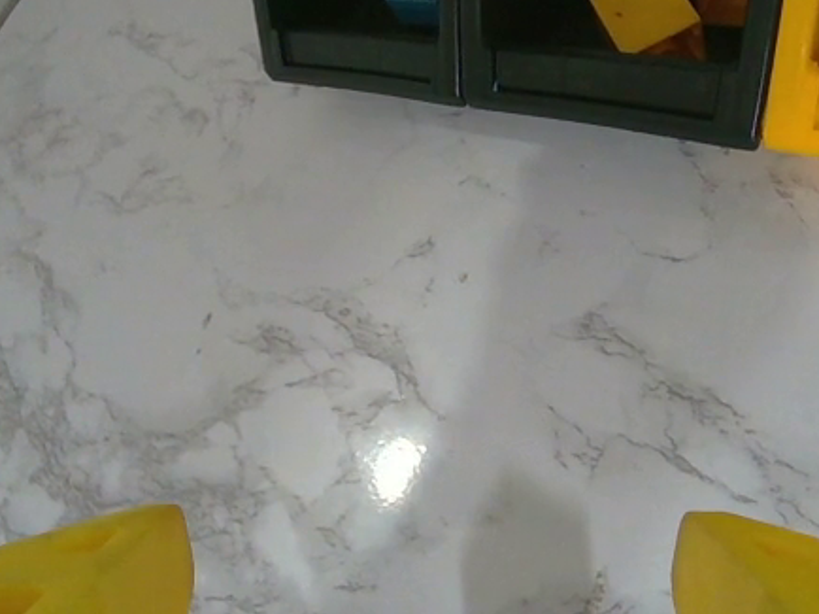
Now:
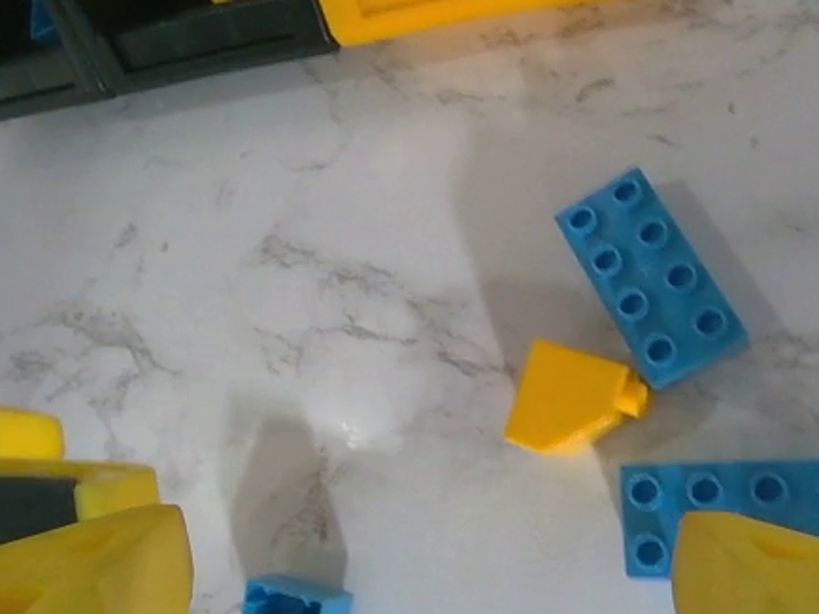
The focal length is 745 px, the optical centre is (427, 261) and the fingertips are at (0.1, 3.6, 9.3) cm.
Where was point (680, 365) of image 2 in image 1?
out of view
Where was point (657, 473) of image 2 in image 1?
out of view
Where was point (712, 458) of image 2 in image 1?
out of view
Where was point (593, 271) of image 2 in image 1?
out of view
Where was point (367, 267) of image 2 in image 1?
[708, 393]
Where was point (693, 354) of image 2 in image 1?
out of view
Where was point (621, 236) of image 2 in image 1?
out of view
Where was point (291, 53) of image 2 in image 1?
[698, 135]
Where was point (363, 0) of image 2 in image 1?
out of view
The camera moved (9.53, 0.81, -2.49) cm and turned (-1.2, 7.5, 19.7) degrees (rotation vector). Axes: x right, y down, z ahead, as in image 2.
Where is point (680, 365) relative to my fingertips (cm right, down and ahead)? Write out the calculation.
Same point in image 1: out of view, so can't triangulate
Estimated depth: about 21.3 cm
Right of the camera = (x - centre x) * depth / focal length = (680 - 427) * 21.3 / 745 = 7.2 cm
Down from the camera = (y - centre y) * depth / focal length = (365 - 261) * 21.3 / 745 = 3.0 cm
From the fingertips = (right, down, depth) - fingertips = (7.2, 3.0, 21.3) - (0.1, 3.6, 9.3) = (7.1, -0.6, 12.0) cm
Would closing now pinch that exact spot? no
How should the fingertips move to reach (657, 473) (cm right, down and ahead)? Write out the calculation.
Same point in image 1: out of view, so can't triangulate
Estimated depth: about 20.9 cm
Right of the camera = (x - centre x) * depth / focal length = (657 - 427) * 20.9 / 745 = 6.5 cm
Down from the camera = (y - centre y) * depth / focal length = (473 - 261) * 20.9 / 745 = 5.9 cm
From the fingertips = (right, down, depth) - fingertips = (6.5, 5.9, 20.9) - (0.1, 3.6, 9.3) = (6.4, 2.3, 11.6) cm
Would closing now pinch that exact spot? no
